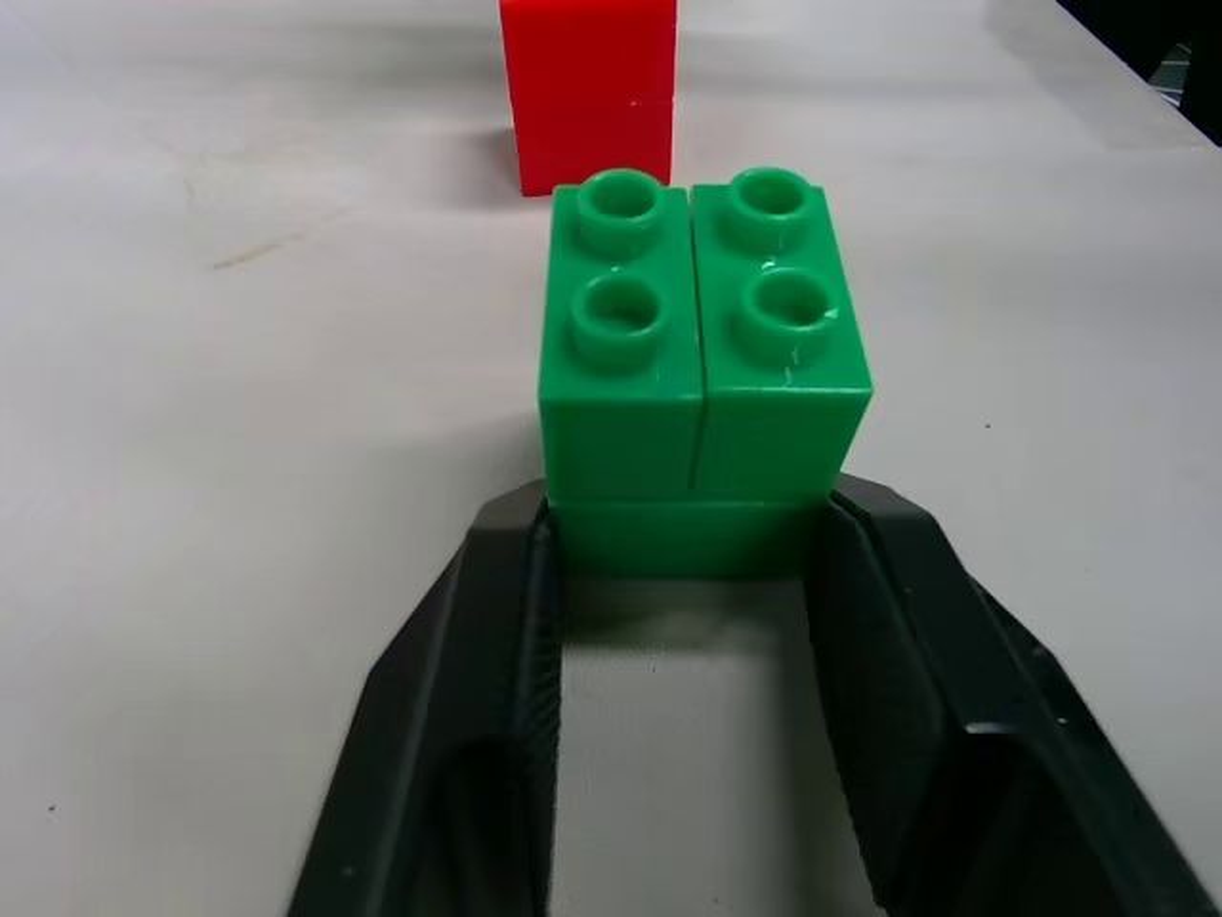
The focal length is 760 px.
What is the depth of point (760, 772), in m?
0.08
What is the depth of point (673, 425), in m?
0.08
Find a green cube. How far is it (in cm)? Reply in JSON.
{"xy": [621, 377], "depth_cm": 7.6}
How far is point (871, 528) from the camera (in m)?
0.08
